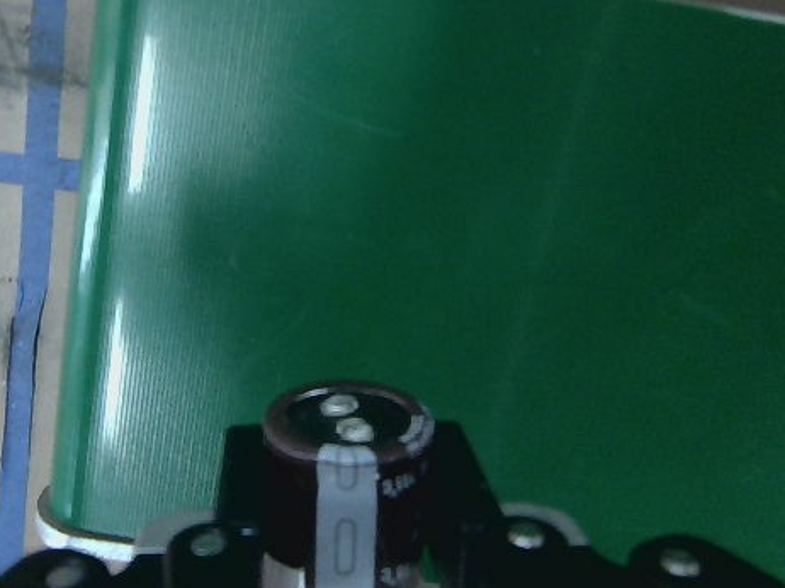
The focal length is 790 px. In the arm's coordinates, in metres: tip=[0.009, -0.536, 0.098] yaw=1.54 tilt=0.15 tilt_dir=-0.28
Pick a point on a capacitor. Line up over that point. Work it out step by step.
Capacitor: pixel (345, 442)
Spot straight below the gripper: (335, 395)
Error right in the image ≈ 0.000 m
Error up in the image ≈ 0.024 m (measured parallel to the ground, though from here the point appears below the landing spot)
Image right, in the arm's axes = (cos(yaw), sin(yaw)) = (cos(1.54), sin(1.54)) = (0.031, 1.000)
Image up, in the arm's axes = (-sin(yaw), cos(yaw)) = (-1.000, 0.031)
Move = error right × image right + error up × image up = 0.000 × (0.031, 1.000) + 0.024 × (-1.000, 0.031) = (-0.024, 0.001) m
Goal = tip + move = (0.009, -0.536) + (-0.024, 0.001) = (-0.015, -0.535) m
Distance to move = √((-0.024)² + 0.001²) = 0.024 m
Lined up before moving (within 0.02 m)? 0.024 ≥ 0.02, so no
